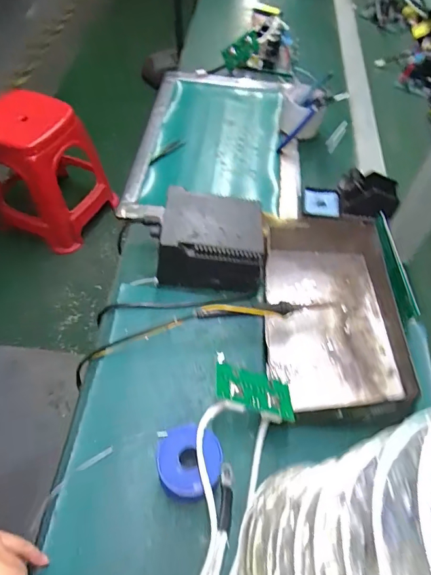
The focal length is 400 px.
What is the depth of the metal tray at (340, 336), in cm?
53.5
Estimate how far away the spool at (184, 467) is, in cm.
42.1
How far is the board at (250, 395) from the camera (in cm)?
42.5
